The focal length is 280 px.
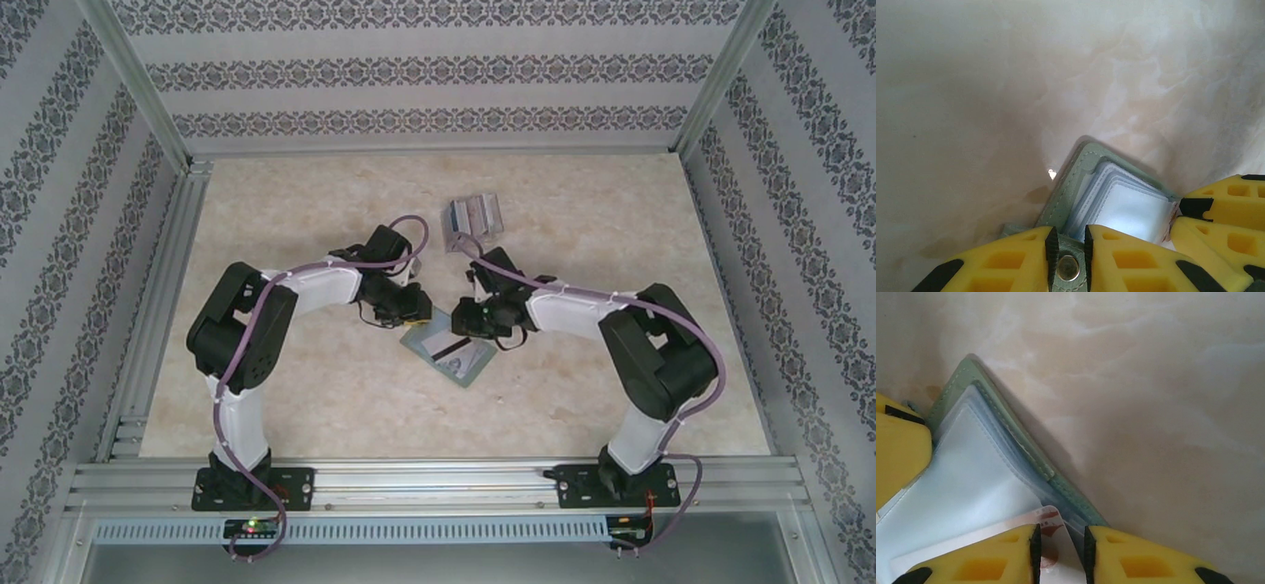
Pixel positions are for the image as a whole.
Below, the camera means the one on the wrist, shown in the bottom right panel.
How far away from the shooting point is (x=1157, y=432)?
85 millimetres

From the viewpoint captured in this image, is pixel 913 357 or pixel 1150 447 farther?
pixel 913 357

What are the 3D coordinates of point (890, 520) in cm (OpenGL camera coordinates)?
(-10.0, -4.5, -15.2)

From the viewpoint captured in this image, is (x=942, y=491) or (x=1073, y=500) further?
(x=942, y=491)

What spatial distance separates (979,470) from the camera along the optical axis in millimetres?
115

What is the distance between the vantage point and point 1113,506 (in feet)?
0.314

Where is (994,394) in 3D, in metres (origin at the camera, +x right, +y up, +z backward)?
(-0.029, 0.017, -0.106)

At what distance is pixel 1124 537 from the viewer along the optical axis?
3.16 inches

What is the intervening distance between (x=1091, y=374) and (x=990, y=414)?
0.042 metres

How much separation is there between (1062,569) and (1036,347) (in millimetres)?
84

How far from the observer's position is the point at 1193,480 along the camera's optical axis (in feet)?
0.273

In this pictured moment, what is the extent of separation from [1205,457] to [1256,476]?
13 millimetres

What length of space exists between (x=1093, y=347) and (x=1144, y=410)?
0.082 ft

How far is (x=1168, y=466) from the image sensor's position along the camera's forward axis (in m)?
0.086

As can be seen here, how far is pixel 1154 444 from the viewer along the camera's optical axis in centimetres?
8.6

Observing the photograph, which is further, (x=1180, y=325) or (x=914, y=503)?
(x=914, y=503)

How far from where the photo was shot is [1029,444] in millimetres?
103
